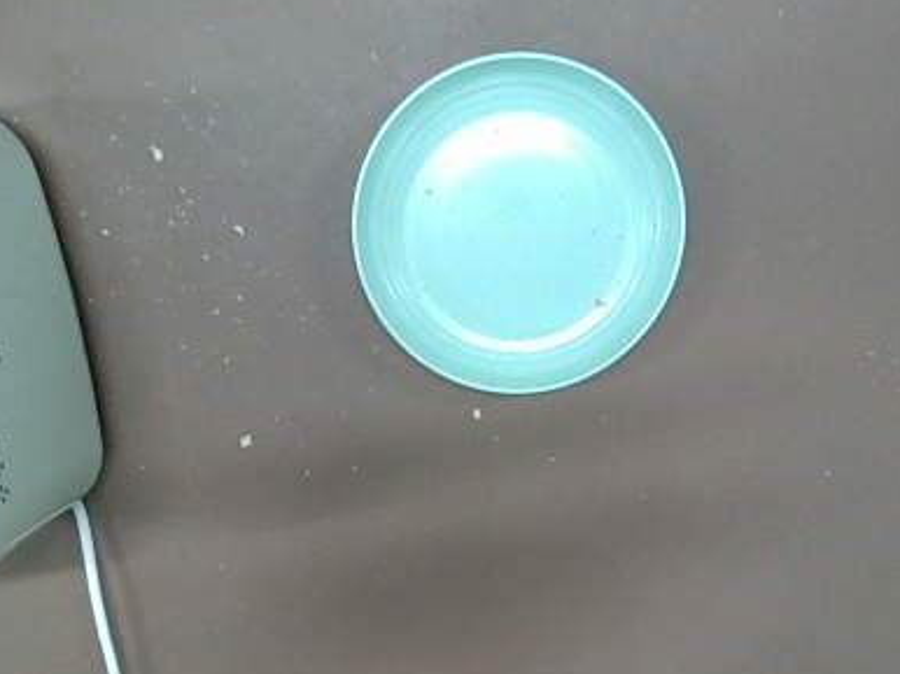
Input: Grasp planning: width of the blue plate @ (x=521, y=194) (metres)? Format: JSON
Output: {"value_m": 0.198}
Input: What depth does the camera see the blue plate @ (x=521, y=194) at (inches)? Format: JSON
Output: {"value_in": 21.6}
